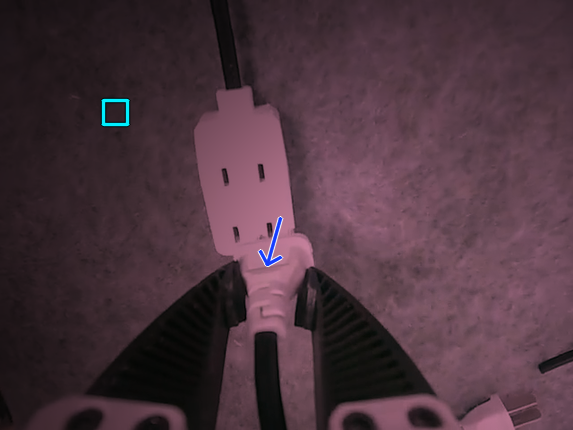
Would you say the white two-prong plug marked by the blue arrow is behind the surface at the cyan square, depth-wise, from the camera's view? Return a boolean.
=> false
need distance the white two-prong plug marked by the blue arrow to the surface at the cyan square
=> around 8.2 cm
